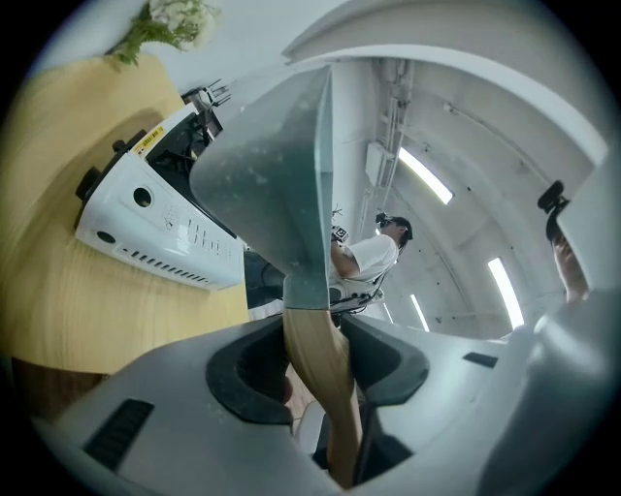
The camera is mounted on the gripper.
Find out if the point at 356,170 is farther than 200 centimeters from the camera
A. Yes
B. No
A. Yes
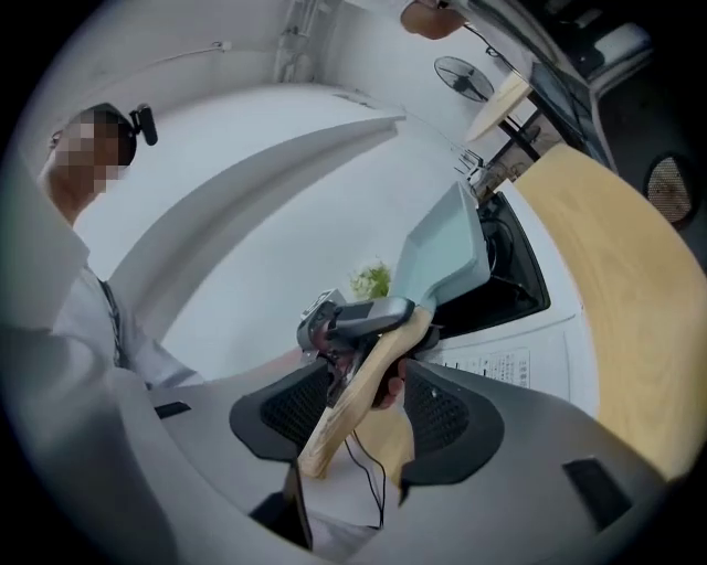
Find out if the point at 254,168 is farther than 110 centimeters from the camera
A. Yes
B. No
B. No
